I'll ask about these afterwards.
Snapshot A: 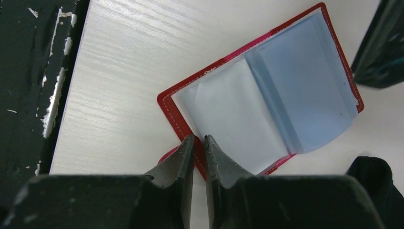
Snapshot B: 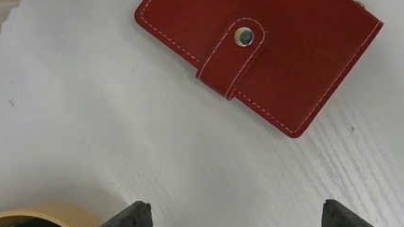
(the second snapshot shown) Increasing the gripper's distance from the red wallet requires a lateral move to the left.
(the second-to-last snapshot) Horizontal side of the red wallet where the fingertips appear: left
